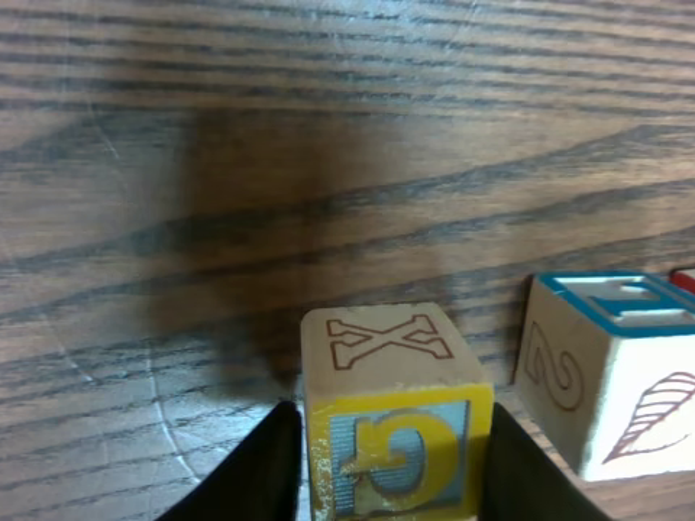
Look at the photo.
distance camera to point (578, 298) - 0.09 m.
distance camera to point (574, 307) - 0.08 m.
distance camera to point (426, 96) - 0.09 m.
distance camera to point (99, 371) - 0.10 m.
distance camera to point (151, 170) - 0.09 m.
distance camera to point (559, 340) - 0.09 m.
